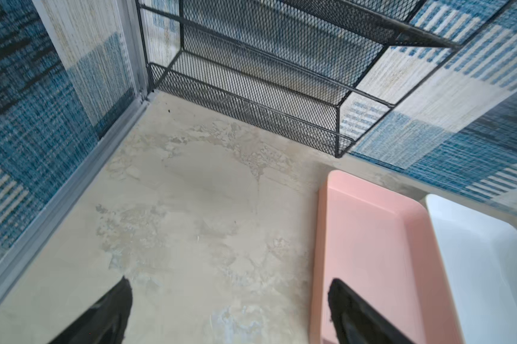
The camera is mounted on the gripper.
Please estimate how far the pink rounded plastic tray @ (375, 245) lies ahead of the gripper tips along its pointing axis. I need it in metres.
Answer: Approximately 0.189 m
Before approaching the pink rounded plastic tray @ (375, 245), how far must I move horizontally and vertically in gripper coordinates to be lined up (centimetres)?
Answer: 25.1 cm to the right and 16.8 cm down
